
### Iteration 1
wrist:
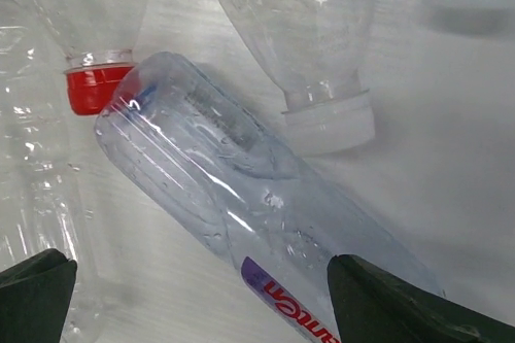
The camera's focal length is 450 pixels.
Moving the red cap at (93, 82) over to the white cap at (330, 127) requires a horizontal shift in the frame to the right.

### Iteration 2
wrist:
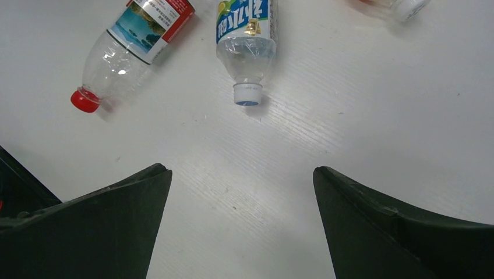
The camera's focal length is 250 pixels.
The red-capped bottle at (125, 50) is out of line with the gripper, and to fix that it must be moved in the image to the right.
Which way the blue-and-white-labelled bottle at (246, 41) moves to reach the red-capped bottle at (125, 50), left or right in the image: left.
